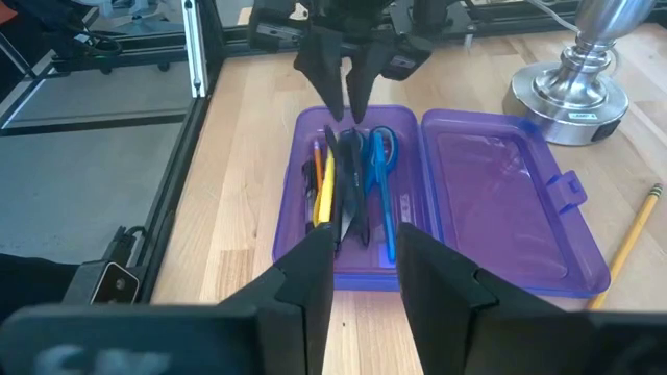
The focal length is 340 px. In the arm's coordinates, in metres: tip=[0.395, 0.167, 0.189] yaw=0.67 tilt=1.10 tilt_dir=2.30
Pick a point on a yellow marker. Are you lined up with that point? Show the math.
Yellow marker: at (325, 196)
Going straight down, the gripper lands: below the image
Offset right in the image ≈ -0.034 m
Offset up in the image ≈ 0.160 m
Image right, in the arm's axes = (cos(yaw), sin(yaw)) = (cos(0.67), sin(0.67)) = (0.784, 0.621)
Image up, in the arm's axes = (-sin(yaw), cos(yaw)) = (-0.621, 0.784)
Move = offset right × image right + offset up × image up = -0.034 × (0.784, 0.621) + 0.160 × (-0.621, 0.784) = (-0.126, 0.104) m
New position = tip + move = (0.395, 0.167) + (-0.126, 0.104) = (0.269, 0.271) m
Distance to move = √((-0.126)² + 0.104²) = 0.163 m
Lined up (within 0.02 m)? 0.163 ≥ 0.02, so no
